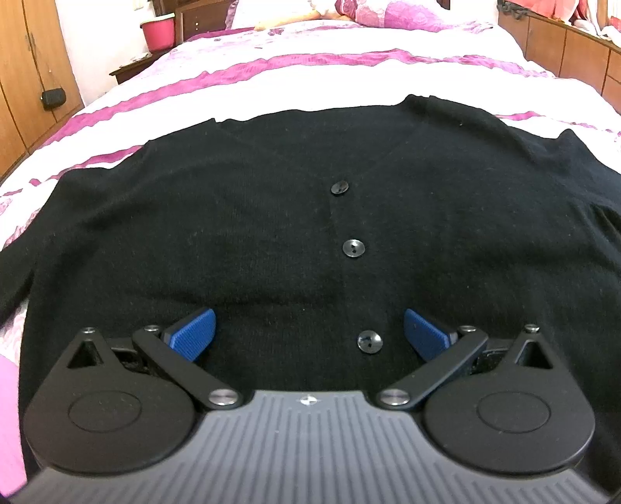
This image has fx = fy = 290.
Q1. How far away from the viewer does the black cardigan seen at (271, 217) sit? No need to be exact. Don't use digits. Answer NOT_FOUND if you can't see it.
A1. eighteen centimetres

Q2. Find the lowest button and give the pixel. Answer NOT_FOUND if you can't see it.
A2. (369, 341)

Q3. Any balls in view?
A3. no

